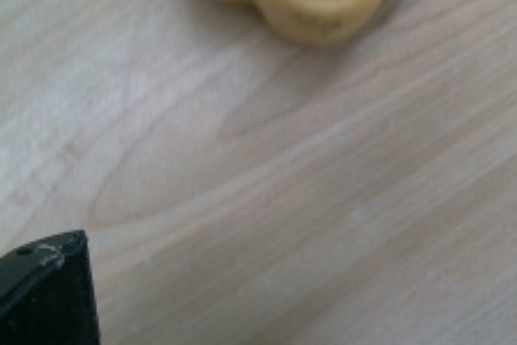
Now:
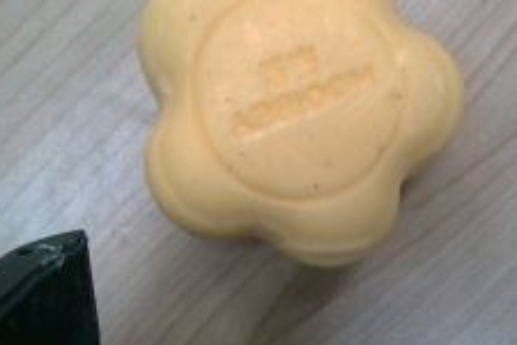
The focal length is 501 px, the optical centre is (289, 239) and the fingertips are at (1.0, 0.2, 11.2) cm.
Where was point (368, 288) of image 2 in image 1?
[346, 100]
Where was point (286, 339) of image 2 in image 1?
[256, 134]
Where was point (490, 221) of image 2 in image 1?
[471, 60]
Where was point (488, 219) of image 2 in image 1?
[470, 57]
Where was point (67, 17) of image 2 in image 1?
out of view
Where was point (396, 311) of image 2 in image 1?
[369, 128]
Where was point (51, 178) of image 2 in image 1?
out of view
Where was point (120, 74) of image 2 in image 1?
out of view
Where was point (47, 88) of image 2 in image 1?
out of view
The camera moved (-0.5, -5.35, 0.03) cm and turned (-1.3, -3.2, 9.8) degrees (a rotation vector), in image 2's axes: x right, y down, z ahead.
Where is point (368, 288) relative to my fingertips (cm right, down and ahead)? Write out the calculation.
In image 1: (346, 100)
Lens distortion: small
Without the rotation = (346, 100) rotated by (1.3, 3.2, -9.8) degrees = (349, 77)
Shift in y = 77 - 288 = -211 px
Pixels from centre = 77 - 239 = -162 px
Depth = (focal length · move down - pixels from centre · move ahead) / shift = (501 · (-5.35) - (-162) · 0.03) / (-211) = (-2680.35 - (-4.86)) / (-211) = -2675.49 / (-211) = 12.7 cm
Right of the camera = (x - centre x) · depth / focal length = (368 - 289) · 12.7 / 501 = 2.0 cm
Down from the camera = (y - centre y) · depth / focal length = (288 - 239) · 12.7 / 501 = 1.2 cm
From the fingertips = (right, down, depth) - fingertips = (2.0, 1.2, 12.7) - (1.0, 0.2, 11.2) = (1.0, 1.0, 1.5) cm
Between the fingers? maybe
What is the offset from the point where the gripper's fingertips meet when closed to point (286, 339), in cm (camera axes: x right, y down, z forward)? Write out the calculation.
In image 1: (256, 134)
Lens distortion: small
Without the rotation = (256, 134) rotated by (1.3, 3.2, -9.8) degrees = (265, 127)
Shift in y = 127 - 339 = -212 px
Pixels from centre = 127 - 239 = -112 px
Depth = (focal length · move down - pixels from centre · move ahead) / shift = (501 · (-5.35) - (-112) · 0.03) / (-212) = (-2680.35 - (-3.36)) / (-212) = -2676.99 / (-212) = 12.6 cm
Right of the camera = (x - centre x) · depth / focal length = (286 - 289) · 12.6 / 501 = -0.1 cm
Down from the camera = (y - centre y) · depth / focal length = (339 - 239) · 12.6 / 501 = 2.5 cm
From the fingertips = (right, down, depth) - fingertips = (-0.1, 2.5, 12.6) - (1.0, 0.2, 11.2) = (-1.1, 2.3, 1.4) cm
Between the fingers? no
